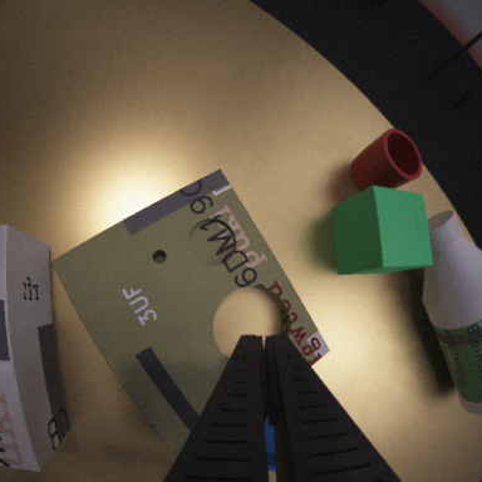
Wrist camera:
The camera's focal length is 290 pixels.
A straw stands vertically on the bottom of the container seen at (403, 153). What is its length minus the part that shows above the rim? 33 mm.
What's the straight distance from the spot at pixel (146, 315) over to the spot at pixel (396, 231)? 121 mm.
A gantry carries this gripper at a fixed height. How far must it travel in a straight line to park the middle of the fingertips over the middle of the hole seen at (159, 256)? 46 mm.
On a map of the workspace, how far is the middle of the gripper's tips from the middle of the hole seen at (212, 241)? 42 mm.
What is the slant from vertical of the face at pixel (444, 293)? 8°.
